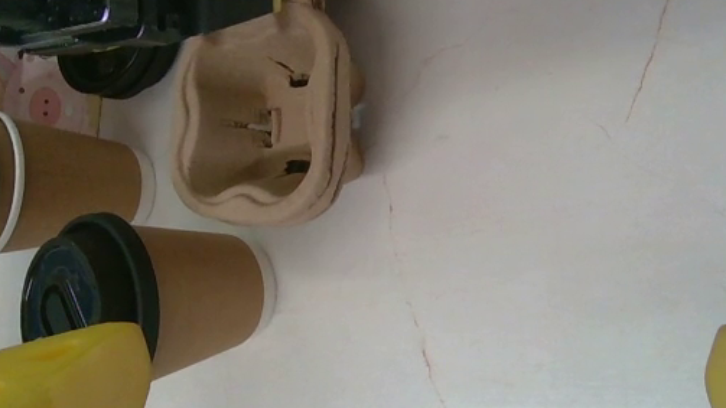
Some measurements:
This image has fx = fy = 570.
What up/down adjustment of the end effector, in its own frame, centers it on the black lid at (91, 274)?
down by 8.3 centimetres
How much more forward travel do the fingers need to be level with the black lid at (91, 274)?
12.1 centimetres
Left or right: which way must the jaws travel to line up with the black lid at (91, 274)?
left
